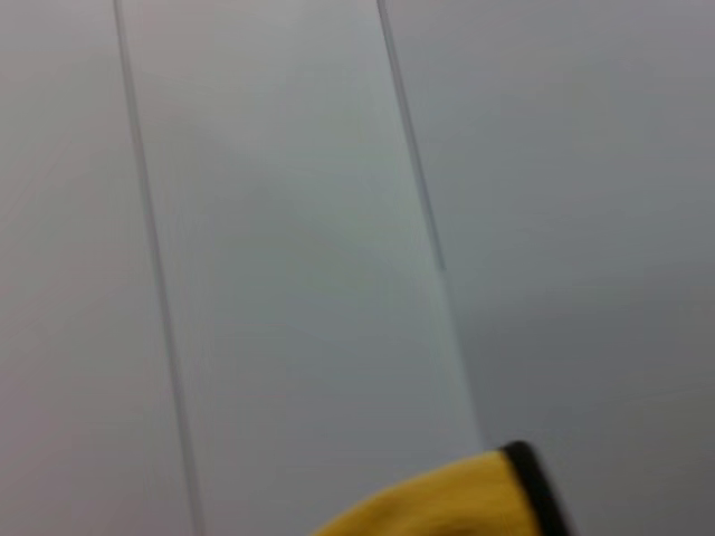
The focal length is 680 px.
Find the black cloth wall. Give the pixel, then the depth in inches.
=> This photo doesn't show any black cloth wall.
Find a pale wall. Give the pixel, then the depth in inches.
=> (280,223), 23in
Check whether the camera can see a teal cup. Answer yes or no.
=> no
